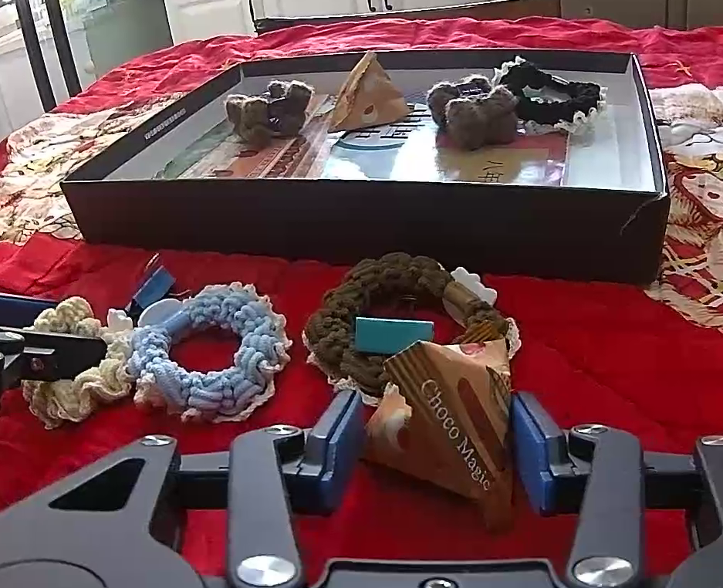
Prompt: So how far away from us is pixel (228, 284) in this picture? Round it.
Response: ~26 cm

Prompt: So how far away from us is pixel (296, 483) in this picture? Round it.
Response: ~9 cm

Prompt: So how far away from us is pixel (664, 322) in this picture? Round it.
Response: ~19 cm

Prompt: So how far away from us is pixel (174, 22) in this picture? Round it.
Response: ~201 cm

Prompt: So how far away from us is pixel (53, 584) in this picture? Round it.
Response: ~5 cm

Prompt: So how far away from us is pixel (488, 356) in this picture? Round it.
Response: ~14 cm

